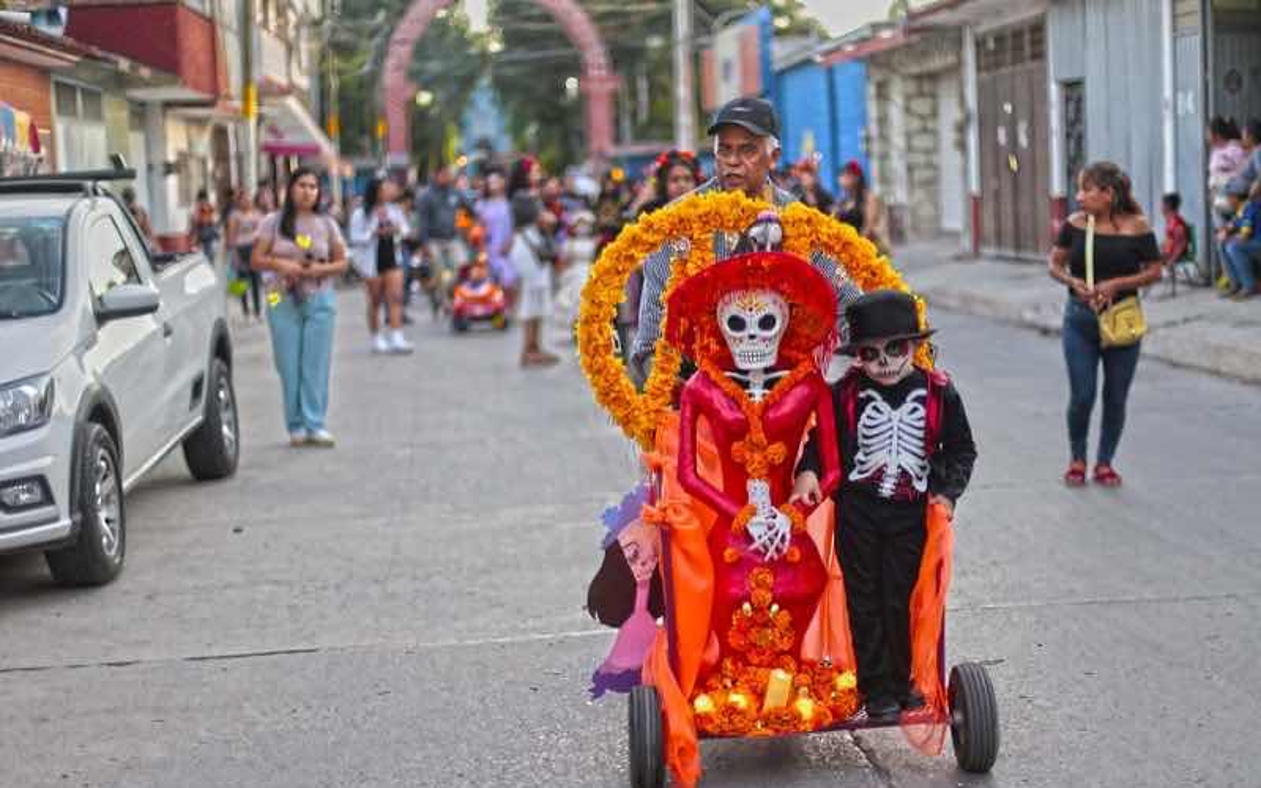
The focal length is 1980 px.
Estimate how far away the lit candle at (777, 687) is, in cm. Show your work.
Edges: (782, 669), (772, 710)
Actual size ≈ 11.2 cm
Size in pixels = sqrt((782 - 772)^2 + (710 - 669)^2) = 42 px
Distance = focal length * actual size / size in pixels = 1980 * 11.2 / 42 = 528.0 cm
